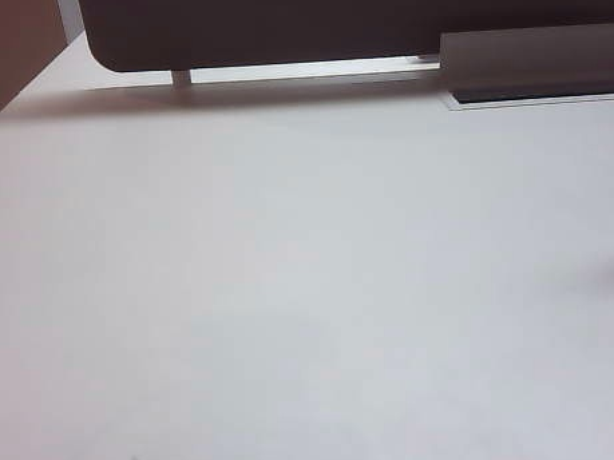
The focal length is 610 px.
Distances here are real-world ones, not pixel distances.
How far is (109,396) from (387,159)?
33.0 cm

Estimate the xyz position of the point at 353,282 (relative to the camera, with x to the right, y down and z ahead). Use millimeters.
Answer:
(30, 34, 383)

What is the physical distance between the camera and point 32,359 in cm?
33.5

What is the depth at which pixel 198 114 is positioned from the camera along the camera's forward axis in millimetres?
672

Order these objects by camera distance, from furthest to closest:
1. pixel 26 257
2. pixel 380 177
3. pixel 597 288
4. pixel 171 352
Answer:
pixel 380 177, pixel 26 257, pixel 597 288, pixel 171 352

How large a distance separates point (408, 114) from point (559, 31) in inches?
8.98

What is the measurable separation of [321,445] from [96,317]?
6.58 inches

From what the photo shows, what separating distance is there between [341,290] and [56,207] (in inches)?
10.10

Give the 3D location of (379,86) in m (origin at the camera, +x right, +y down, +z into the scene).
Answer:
(0.086, -0.171, 0.731)

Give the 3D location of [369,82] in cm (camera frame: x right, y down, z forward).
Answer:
(7.7, -18.0, 74.8)

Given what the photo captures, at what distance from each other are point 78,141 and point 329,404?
43.9 cm

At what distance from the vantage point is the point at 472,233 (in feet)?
1.411

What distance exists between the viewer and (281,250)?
1.382 ft

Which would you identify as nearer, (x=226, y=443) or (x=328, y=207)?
(x=226, y=443)

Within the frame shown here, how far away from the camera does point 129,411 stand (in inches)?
11.70

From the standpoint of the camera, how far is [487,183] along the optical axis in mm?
498

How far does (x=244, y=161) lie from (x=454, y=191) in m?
0.191

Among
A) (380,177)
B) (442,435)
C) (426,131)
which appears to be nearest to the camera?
(442,435)

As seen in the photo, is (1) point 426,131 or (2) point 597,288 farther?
(1) point 426,131

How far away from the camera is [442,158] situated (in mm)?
544

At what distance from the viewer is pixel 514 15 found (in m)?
0.734

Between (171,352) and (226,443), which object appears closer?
(226,443)

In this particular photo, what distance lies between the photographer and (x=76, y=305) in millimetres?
376
